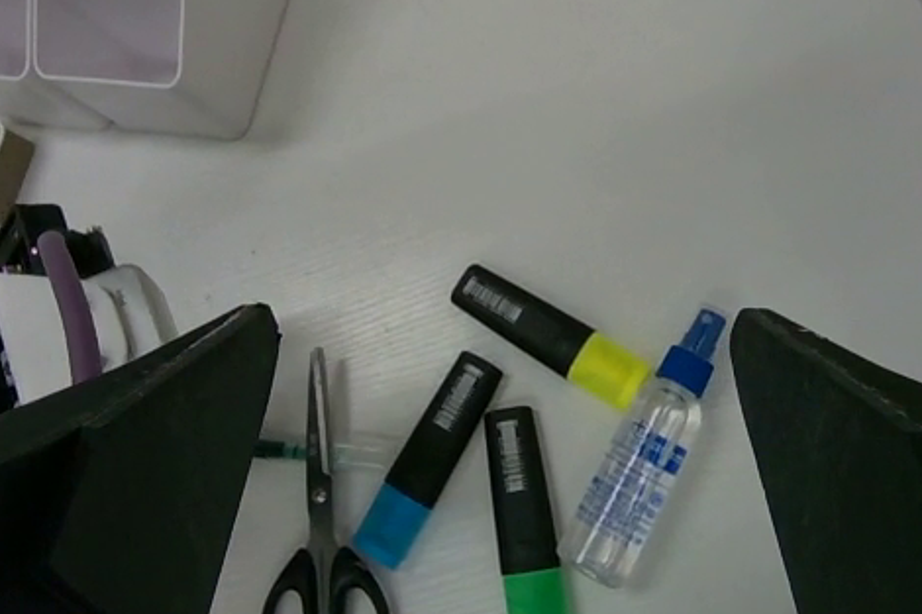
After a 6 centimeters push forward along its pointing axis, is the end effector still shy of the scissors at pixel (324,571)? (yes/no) No.
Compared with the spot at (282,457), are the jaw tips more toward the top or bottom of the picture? Top.
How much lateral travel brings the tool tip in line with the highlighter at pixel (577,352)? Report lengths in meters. 0.036 meters right.
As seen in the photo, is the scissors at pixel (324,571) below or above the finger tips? Below.
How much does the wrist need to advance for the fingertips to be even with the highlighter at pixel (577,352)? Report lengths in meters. About 0.105 meters.
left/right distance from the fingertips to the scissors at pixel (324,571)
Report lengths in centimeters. 8.2 centimeters left.
